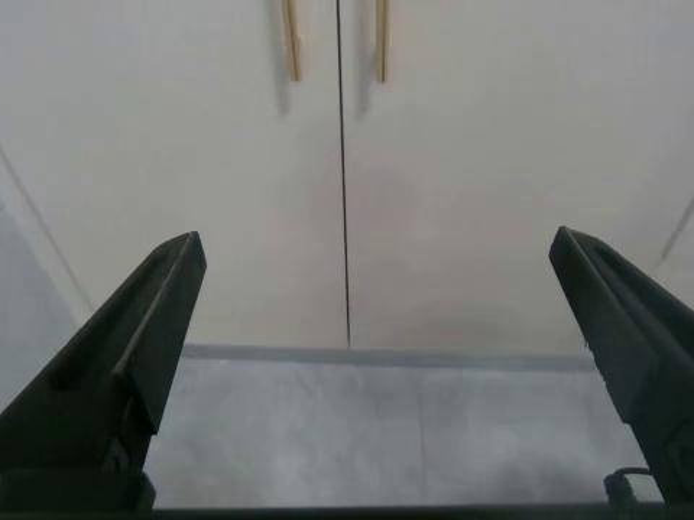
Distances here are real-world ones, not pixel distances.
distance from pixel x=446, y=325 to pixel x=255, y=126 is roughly 0.412 m
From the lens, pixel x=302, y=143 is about 0.520 m away.
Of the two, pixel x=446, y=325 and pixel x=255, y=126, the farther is pixel x=446, y=325.
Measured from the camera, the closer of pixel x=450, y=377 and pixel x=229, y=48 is pixel x=229, y=48.
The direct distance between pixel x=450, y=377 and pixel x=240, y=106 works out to 0.615 m.
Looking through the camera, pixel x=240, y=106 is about 0.493 m away.
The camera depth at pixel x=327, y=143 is 0.519 m.
